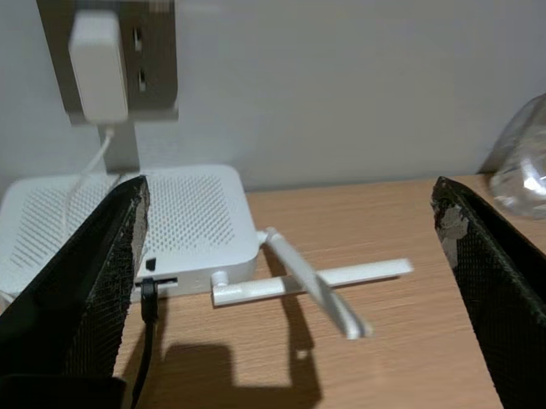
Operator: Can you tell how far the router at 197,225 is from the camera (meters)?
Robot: 0.326 m.
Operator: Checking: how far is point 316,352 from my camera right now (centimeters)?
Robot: 29.5 cm.
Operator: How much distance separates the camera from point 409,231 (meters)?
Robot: 0.392 m.
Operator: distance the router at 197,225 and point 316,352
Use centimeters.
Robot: 13.5 cm.
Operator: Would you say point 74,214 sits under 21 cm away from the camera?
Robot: No.
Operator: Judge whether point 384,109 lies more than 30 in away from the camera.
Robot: No.
